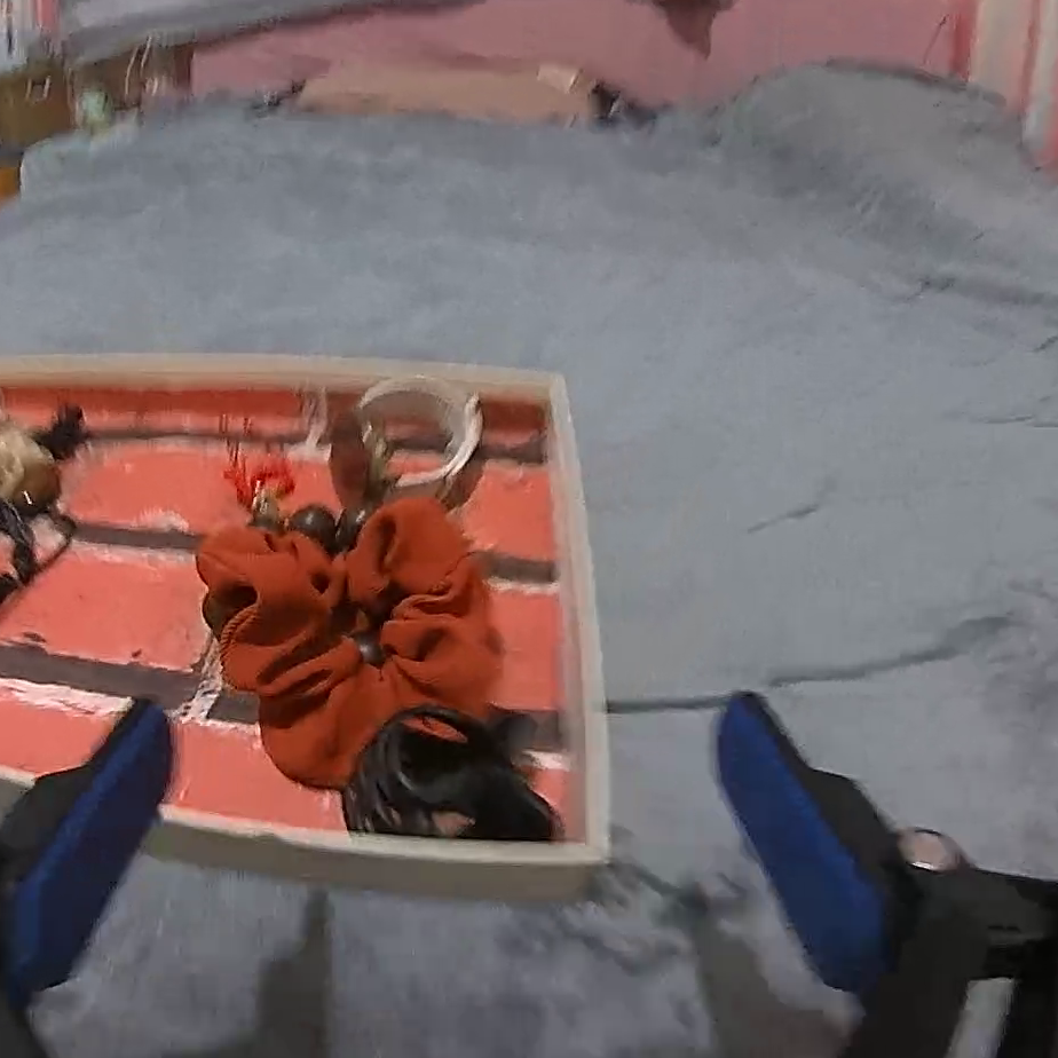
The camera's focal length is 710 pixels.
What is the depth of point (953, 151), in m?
0.91
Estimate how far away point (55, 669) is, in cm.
22.6
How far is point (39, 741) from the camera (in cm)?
20.1
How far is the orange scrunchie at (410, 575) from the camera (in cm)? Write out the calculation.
Real size ≈ 8.0 cm
Edges: (223, 672), (489, 609)
Size in the image = √((489 - 223)² + (672 - 609)²) = 273 px
Depth = focal length · real size / size in the image = 710 · 8.0 / 273 = 20.8 cm
